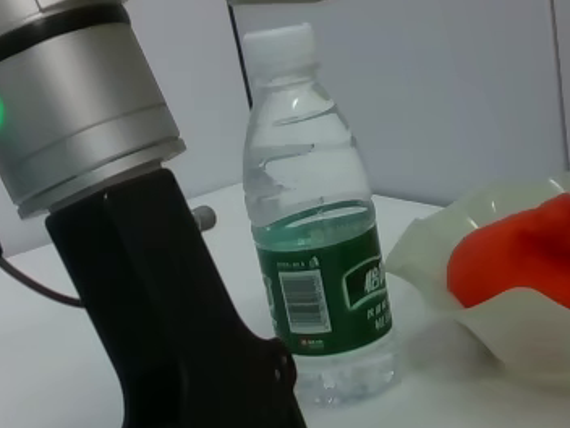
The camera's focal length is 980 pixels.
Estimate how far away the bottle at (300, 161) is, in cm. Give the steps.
Real span: about 17.6 cm
Edges: (271, 31), (353, 399)
Span in the image = sqrt((353 - 271)^2 + (399 - 31)^2) = 377 px
Distance from the camera = focal length * real span / span in the image = 980 * 17.6 / 377 = 45.8 cm
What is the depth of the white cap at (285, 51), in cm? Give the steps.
Real span: about 3.1 cm
Edges: (244, 58), (315, 46)
Span in the image = sqrt((315 - 244)^2 + (58 - 46)^2) = 72 px
Distance from the camera = focal length * real span / span in the image = 980 * 3.1 / 72 = 42.2 cm
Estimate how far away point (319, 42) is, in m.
0.825
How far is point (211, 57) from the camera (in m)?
0.921
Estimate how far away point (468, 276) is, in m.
0.478
